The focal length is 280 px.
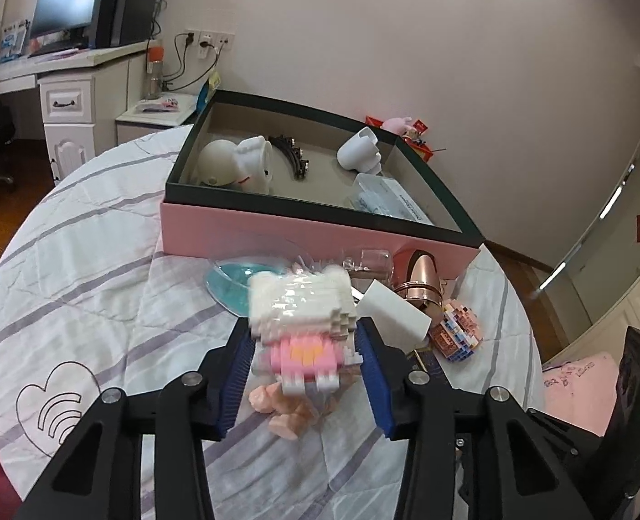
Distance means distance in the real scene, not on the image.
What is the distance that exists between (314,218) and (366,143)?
19.0 cm

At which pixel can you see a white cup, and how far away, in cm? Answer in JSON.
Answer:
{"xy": [361, 148], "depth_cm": 32.6}

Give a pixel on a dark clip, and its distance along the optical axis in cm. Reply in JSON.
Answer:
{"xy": [293, 155], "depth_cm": 31.2}

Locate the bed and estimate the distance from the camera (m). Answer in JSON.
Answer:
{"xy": [81, 281], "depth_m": 0.134}

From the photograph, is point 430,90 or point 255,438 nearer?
point 255,438

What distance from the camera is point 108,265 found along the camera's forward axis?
5.95 inches

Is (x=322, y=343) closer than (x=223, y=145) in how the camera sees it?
Yes

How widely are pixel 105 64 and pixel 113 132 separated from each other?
12.20 inches

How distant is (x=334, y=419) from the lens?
0.470ft

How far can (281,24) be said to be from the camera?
2.990 ft

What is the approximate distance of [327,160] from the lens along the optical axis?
35.5cm

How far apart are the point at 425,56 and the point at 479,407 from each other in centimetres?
150.7

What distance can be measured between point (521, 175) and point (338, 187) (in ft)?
6.446

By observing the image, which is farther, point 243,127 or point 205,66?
point 205,66

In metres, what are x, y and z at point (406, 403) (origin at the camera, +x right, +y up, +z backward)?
(0.026, -0.042, -0.072)

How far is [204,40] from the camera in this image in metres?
0.905

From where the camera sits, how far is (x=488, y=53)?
992 millimetres

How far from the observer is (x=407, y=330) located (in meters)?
0.166

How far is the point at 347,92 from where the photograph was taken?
1185 millimetres

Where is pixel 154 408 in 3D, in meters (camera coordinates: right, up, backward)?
(-0.047, -0.044, -0.063)
